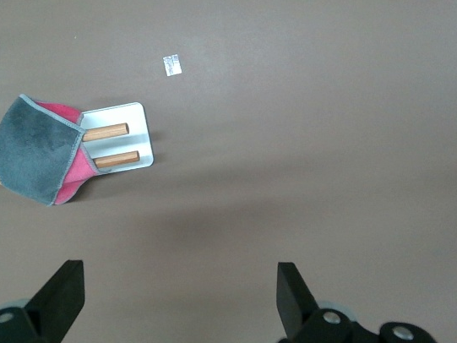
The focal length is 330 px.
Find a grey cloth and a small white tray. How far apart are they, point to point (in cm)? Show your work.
Grey cloth: pixel (35, 144), depth: about 41.4 cm
Small white tray: pixel (129, 114), depth: about 53.2 cm
Offset across the image: about 10.5 cm
Depth offset = 53.2 - 41.4 = 11.8 cm
Distance = sqrt(offset across the image^2 + depth offset^2) = sqrt(10.5^2 + 11.8^2) = 15.8 cm
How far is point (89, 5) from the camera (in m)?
0.520
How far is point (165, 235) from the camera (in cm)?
55.5
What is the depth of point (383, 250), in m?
0.553
